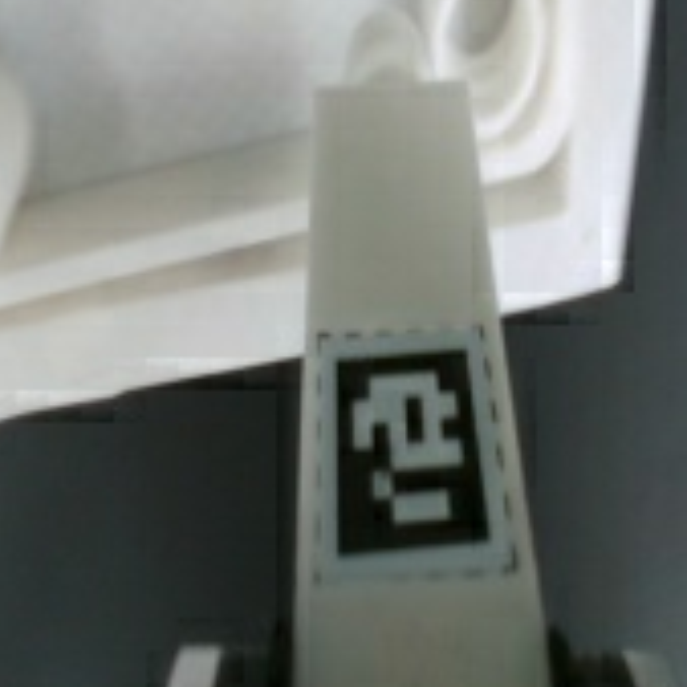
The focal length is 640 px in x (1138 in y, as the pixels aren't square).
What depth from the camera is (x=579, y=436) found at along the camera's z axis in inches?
10.82

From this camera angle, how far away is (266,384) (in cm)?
26.4

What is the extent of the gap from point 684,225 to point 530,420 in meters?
0.074

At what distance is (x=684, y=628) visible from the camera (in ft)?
1.057

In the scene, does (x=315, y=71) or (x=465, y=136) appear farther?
(x=315, y=71)

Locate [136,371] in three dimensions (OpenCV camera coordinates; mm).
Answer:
(-71, 6, 227)

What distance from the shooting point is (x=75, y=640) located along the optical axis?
0.318m

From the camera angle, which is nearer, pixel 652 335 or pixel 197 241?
pixel 197 241

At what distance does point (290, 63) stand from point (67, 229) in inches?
3.11

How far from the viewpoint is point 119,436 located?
0.273m

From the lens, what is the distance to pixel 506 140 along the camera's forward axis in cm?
20.5

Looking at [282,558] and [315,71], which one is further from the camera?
[282,558]

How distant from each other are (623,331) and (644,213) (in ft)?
0.102

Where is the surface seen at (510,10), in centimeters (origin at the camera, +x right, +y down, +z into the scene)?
(5.2, -5.9, 20.0)

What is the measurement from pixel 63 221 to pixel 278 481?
0.351 feet

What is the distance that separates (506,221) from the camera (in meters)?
0.208

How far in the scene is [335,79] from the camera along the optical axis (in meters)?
0.216

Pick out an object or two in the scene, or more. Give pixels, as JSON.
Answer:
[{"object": "leg", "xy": [416, 351]}]
